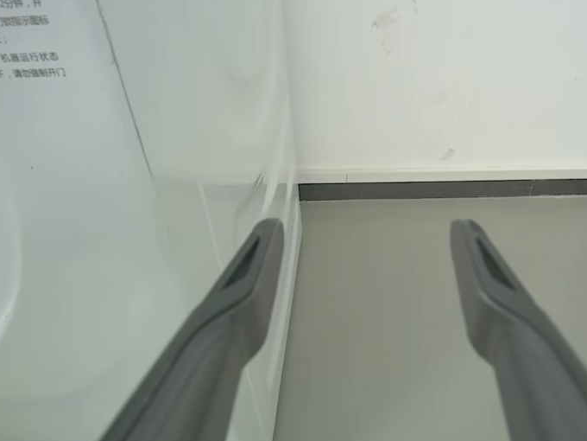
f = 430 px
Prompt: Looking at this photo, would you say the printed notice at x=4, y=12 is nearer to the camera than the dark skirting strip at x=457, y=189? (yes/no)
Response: yes

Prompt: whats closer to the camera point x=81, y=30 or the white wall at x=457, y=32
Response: point x=81, y=30

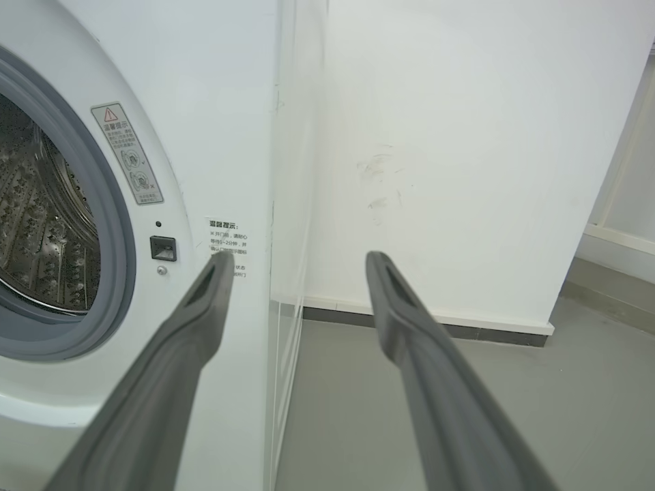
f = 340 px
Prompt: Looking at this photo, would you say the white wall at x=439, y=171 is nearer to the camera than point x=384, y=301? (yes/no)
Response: no

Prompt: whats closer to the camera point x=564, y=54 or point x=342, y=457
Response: point x=342, y=457

